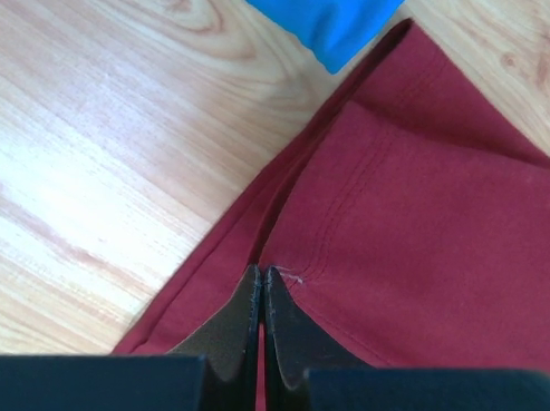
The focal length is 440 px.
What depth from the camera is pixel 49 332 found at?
8.55 inches

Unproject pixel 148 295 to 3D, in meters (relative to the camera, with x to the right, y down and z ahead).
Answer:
(-0.065, 0.046, 0.220)

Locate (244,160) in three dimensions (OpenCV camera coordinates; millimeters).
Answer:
(-14, -21, 208)

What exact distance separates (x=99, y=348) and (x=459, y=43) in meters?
0.235

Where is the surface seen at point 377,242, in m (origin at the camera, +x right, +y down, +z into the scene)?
(0.053, 0.019, 0.228)

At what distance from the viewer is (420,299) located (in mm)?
246

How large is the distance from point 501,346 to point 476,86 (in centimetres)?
16.1

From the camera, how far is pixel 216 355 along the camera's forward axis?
76mm

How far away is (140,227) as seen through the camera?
0.685 ft

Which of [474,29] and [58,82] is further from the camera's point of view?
[474,29]

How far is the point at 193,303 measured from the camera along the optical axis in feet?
0.732

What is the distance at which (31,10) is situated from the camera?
175 mm

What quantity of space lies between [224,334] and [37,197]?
0.150 metres

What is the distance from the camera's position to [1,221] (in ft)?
0.646

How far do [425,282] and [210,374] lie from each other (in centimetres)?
22.5

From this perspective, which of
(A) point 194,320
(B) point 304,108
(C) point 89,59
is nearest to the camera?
(C) point 89,59

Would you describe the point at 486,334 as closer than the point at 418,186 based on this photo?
No

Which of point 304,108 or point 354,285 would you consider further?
point 354,285

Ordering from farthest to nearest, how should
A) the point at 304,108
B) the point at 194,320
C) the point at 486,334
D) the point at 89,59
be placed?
the point at 486,334, the point at 194,320, the point at 304,108, the point at 89,59

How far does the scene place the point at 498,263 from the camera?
0.805 feet

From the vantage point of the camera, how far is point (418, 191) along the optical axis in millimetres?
222

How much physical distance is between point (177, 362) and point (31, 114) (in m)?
0.189

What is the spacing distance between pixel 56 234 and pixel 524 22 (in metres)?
0.244
